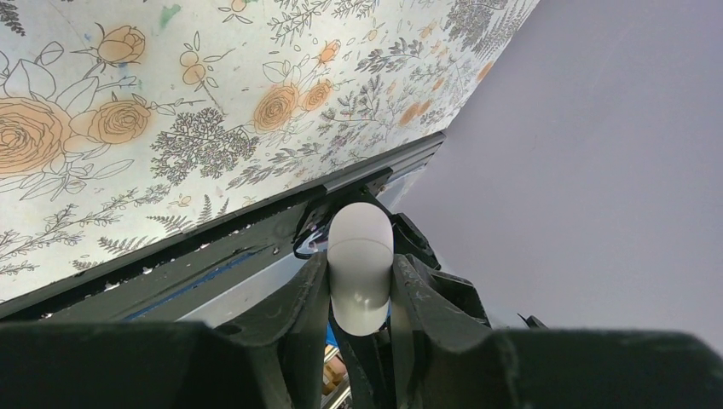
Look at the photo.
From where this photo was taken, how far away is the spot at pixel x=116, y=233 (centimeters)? Around 23.0 cm.
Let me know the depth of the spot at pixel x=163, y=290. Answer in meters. About 0.327 m.
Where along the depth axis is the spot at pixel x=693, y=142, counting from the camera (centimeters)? It's 53.6 cm away.
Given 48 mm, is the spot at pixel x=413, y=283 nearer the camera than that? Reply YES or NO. NO.
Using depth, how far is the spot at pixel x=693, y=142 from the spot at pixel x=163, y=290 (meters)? Somewhere around 0.721 m.
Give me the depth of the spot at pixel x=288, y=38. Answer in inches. It's 8.7 in away.
